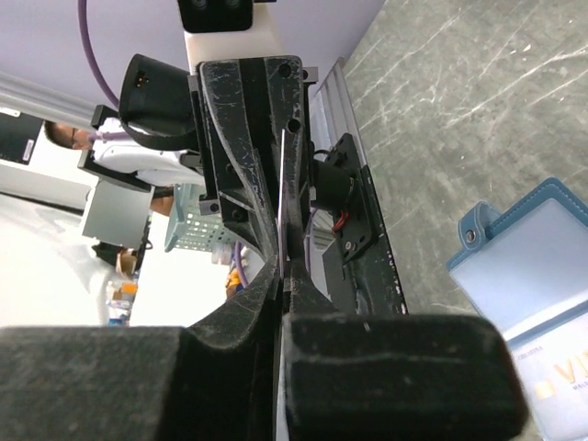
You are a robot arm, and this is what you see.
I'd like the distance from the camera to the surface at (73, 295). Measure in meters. Around 2.671 metres
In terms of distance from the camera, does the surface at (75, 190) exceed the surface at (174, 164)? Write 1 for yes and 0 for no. 1
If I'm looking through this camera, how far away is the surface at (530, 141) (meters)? Around 0.280 metres
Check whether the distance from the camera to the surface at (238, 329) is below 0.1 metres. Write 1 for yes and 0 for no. 1
